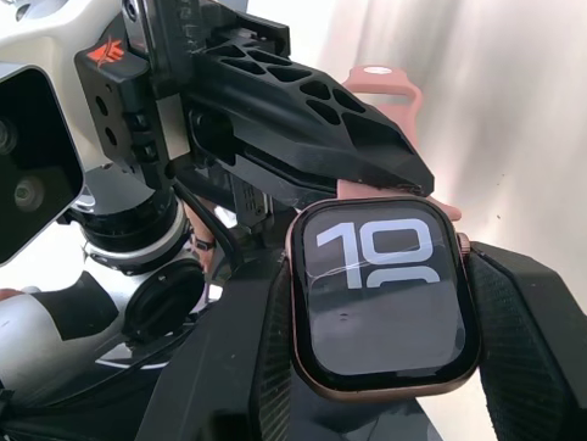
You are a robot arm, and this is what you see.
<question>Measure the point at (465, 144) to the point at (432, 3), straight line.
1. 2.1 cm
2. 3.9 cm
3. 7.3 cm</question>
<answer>3</answer>
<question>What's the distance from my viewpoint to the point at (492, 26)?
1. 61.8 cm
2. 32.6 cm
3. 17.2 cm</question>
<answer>3</answer>
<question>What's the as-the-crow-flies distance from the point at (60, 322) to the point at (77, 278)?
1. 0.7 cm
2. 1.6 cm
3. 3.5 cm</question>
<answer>3</answer>
